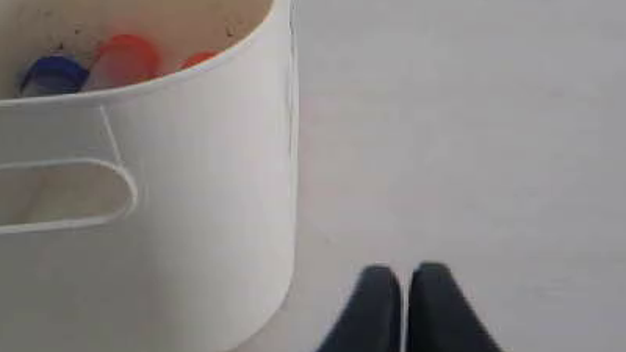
The side offset from the fingertips to the blue cap @ (52, 71) works out to 20 centimetres to the left.
To line the gripper up with the orange cap @ (125, 55), it needs to move 17 centimetres to the left.
The forward offset of the orange cap @ (125, 55) from the gripper's fingertips along the gripper's pointing direction is 35 centimetres.
The axial distance from the jaws to the blue cap @ (52, 71) is 33 centimetres.
